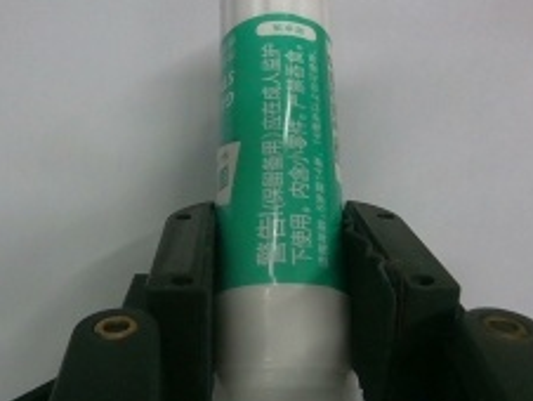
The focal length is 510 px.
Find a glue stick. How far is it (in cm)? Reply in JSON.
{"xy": [284, 392], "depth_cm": 8.4}
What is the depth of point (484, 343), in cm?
6.8
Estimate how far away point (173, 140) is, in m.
0.140
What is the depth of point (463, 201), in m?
0.132
